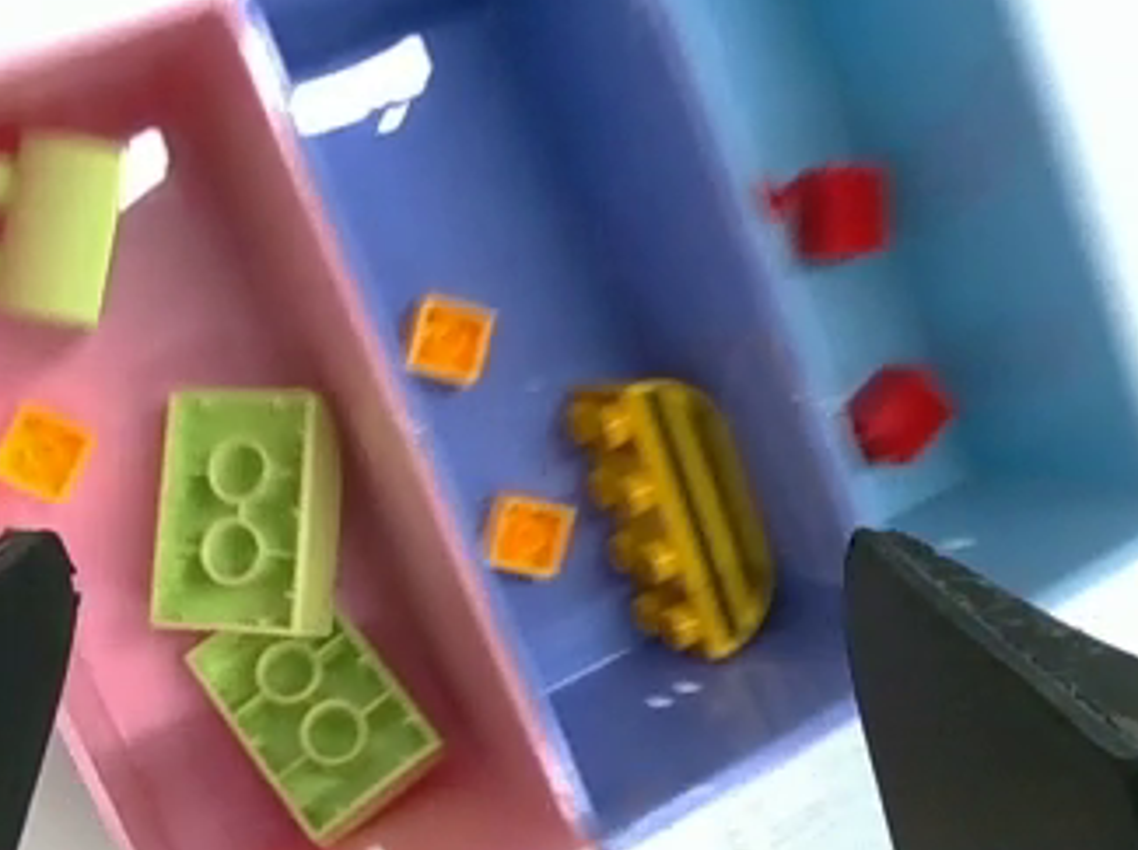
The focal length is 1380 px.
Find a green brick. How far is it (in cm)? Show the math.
Position in the image: (253, 470)
Edges: (240, 632), (255, 388)
Apparent size = √((255 - 240)² + (632 - 388)²) = 244 px
Physical size ≈ 4.9 cm
Distance = focal length × physical size / apparent size = 1380 × 4.9 / 244 = 27.7 cm
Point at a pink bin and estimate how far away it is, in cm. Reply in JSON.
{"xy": [229, 288], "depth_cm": 29.2}
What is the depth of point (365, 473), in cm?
27.7
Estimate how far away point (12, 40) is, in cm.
28.1
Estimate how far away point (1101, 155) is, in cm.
36.5
